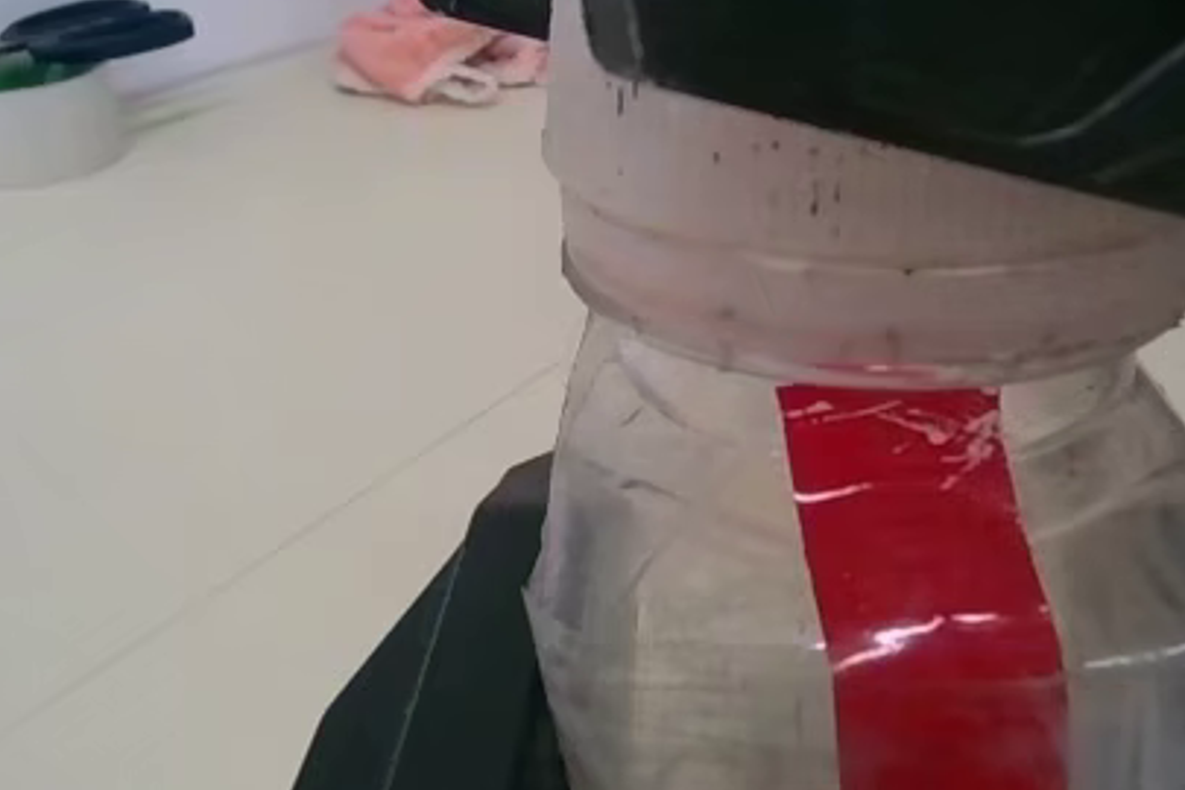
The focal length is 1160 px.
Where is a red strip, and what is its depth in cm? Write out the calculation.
Position in the image: (937, 773)
Endpoints: (841, 734), (1065, 708)
Apparent span = √((1065 − 841)² + (734 − 708)²) = 226 px
Actual span ≈ 1.1 cm
Distance = focal length × actual span ÷ apparent span = 1160 × 1.1 ÷ 226 = 5.6 cm
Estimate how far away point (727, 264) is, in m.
0.058
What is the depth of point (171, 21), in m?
0.576
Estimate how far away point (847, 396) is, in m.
0.060
